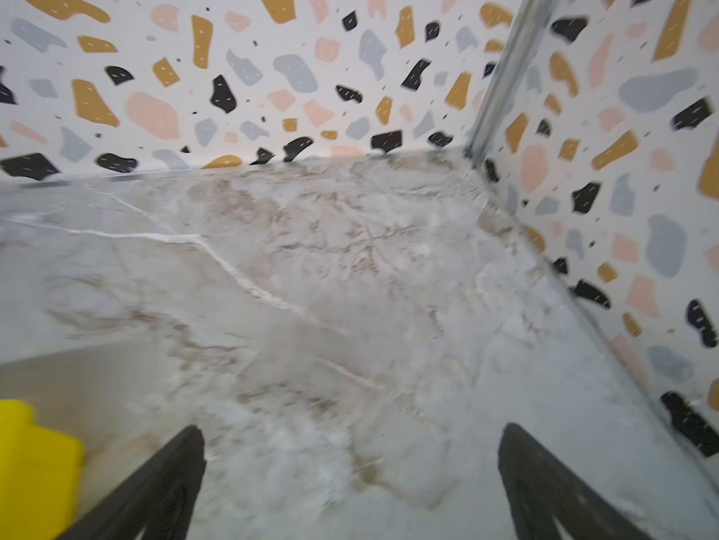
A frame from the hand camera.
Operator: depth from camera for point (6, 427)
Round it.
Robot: 7 inches.
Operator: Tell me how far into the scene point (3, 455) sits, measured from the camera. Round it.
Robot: 6 inches.
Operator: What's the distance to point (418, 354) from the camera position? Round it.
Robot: 12 inches.
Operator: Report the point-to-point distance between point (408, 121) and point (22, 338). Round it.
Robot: 21 inches.
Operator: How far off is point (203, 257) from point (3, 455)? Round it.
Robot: 8 inches.
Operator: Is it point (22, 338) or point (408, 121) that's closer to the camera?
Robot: Point (22, 338).
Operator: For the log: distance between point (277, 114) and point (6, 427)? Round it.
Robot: 16 inches.
